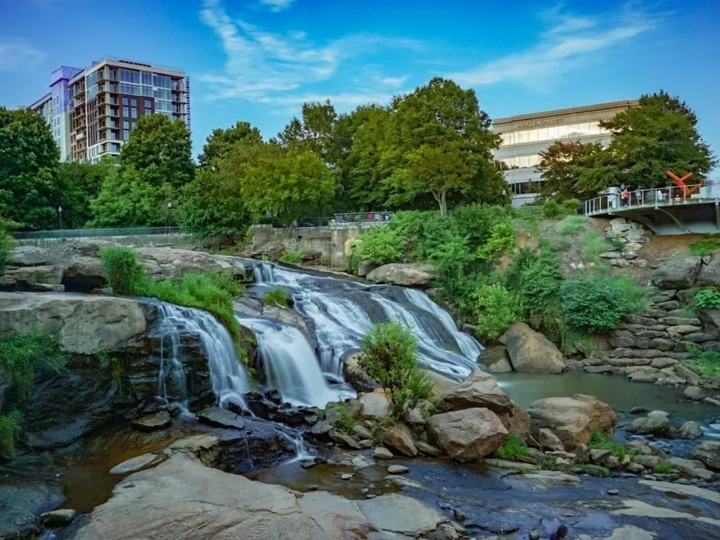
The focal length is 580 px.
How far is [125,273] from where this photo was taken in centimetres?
1645

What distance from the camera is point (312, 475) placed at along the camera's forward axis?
1081cm

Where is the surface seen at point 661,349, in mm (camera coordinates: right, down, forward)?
(11569, 3053, 22368)

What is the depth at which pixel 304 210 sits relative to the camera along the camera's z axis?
37715 millimetres

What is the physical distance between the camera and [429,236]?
1155 inches

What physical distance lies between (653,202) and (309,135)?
24.9m

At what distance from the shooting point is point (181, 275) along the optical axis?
20318 millimetres

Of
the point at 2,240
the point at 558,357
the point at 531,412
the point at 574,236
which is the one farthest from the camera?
the point at 574,236

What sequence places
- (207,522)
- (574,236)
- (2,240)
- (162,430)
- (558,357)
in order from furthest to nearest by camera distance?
(574,236) > (558,357) > (2,240) > (162,430) > (207,522)

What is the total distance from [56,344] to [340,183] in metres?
30.9

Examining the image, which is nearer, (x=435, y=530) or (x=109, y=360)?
(x=435, y=530)

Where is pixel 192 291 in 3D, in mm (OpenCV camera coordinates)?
(-5087, 665, 17487)

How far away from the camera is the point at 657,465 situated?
11730mm

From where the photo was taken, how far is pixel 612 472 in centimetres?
1154

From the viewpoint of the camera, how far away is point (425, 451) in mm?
12067

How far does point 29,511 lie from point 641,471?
10959 mm

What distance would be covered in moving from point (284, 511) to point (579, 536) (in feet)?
14.2

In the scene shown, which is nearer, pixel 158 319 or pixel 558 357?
pixel 158 319

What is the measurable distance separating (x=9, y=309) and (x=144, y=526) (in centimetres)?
679

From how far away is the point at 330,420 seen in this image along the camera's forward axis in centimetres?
1329

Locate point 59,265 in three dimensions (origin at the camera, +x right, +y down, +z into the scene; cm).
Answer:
(-909, -13, 1741)

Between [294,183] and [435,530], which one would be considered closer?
[435,530]

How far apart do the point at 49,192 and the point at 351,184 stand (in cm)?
2040
